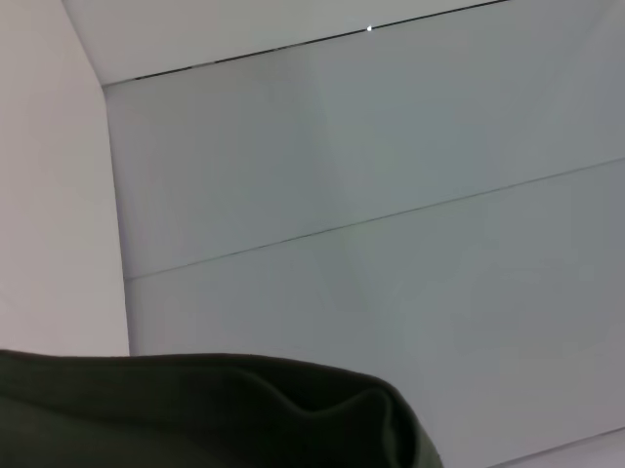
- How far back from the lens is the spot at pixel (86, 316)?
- 0.668 m
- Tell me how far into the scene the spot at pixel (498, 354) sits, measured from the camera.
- 0.795 m
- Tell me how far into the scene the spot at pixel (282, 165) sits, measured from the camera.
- 0.968 m
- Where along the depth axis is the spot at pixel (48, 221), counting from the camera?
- 0.622 m
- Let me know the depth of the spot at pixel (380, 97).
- 1.043 m
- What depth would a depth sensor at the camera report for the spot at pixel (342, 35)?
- 1.123 m
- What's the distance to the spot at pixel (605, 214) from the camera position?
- 0.902 m
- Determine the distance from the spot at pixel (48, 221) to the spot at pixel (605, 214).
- 0.770 m
